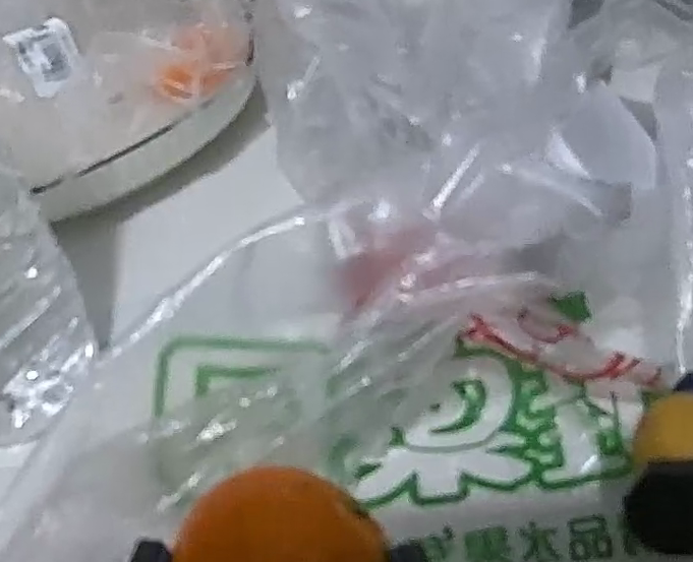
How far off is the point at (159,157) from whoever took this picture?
251 mm
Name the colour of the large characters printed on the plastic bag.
Green and white.
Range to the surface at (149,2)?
249 mm
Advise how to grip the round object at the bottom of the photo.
Gently, around its sides, without squeezing hard.
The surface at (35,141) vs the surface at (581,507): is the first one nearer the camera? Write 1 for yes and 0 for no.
0
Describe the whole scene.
A round orange object, which looks like an orange fruit, is at the bottom edge between dark gripper tips. Behind it, crinkled clear plastic bags lie on a white surface, one printed with green and red designs and characters. A pale, rounded object with a dark line along its rim and a small black-and-white label sits at the upper left.
